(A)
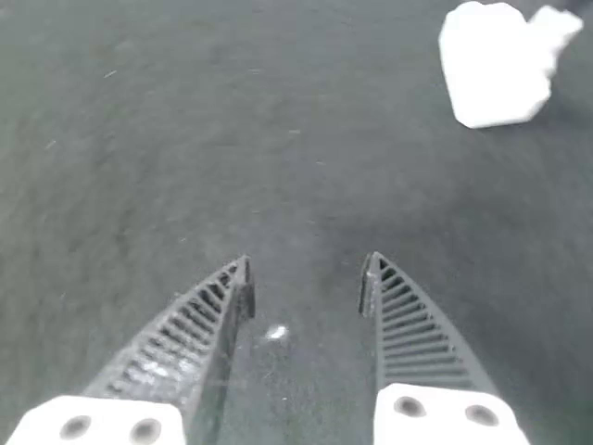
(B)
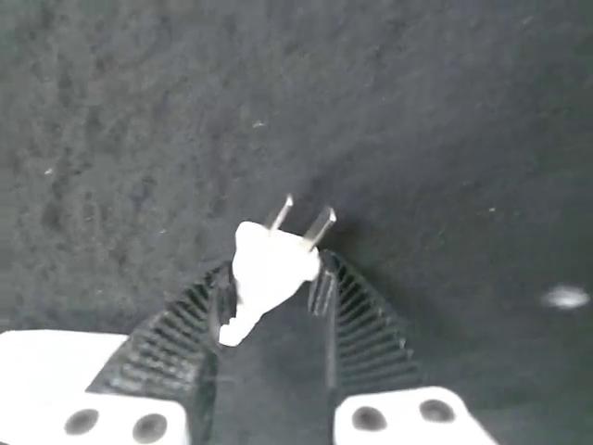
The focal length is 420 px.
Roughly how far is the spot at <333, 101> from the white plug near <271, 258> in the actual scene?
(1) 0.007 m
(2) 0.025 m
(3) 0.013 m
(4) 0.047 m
4

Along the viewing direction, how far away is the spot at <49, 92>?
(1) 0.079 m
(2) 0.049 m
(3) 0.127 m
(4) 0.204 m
3

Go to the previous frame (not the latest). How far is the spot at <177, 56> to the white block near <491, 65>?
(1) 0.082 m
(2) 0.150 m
2

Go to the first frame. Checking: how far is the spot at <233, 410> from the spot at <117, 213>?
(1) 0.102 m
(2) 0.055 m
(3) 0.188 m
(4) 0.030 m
1

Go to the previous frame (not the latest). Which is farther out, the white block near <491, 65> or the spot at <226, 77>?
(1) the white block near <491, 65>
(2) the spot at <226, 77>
2

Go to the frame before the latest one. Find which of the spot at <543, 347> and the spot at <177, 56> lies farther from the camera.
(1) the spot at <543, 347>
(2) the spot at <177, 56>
2

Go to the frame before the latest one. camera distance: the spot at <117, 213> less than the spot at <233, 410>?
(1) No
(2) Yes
1

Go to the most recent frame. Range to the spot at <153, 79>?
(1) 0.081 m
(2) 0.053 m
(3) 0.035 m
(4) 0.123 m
4

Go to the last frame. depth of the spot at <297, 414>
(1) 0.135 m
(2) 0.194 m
1

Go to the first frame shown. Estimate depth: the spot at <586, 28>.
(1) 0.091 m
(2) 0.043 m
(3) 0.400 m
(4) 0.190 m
4

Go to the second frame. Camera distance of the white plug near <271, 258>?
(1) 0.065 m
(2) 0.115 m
2

